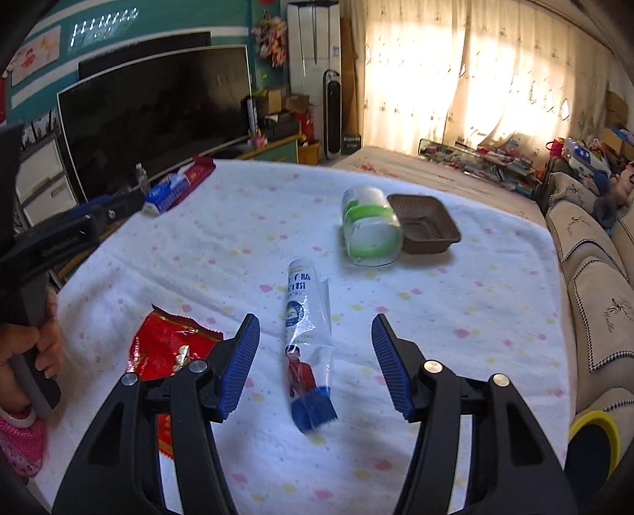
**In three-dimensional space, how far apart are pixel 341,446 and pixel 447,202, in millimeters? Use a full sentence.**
Taking depth into account, pixel 341,446 and pixel 447,202 are 281 millimeters apart.

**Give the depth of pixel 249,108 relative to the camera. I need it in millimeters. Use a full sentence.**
Seen from the camera, pixel 249,108 lies at a depth of 1620 millimeters.

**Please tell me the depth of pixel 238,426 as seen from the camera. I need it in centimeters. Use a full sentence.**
From the viewpoint of this photo, pixel 238,426 is 12.2 centimeters away.

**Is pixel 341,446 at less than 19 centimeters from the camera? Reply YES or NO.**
YES.

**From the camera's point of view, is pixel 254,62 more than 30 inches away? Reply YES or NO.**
YES.

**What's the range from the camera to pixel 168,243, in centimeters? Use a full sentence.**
The range from the camera to pixel 168,243 is 26.1 centimeters.

